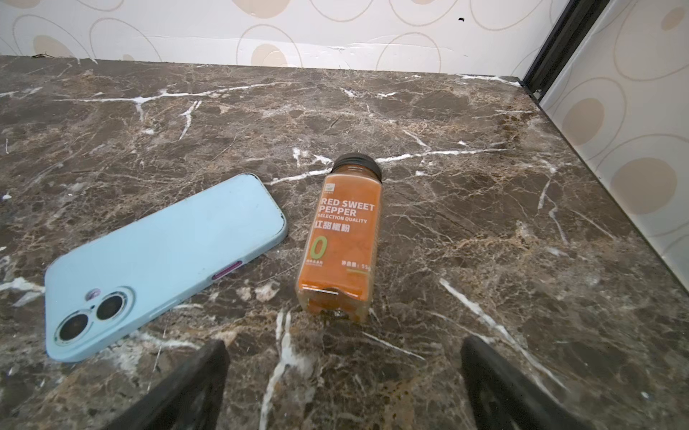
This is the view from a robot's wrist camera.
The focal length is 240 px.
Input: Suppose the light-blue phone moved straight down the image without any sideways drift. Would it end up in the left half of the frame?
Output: yes
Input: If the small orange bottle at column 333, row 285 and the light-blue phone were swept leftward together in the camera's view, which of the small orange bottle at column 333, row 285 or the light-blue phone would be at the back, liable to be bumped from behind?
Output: the small orange bottle
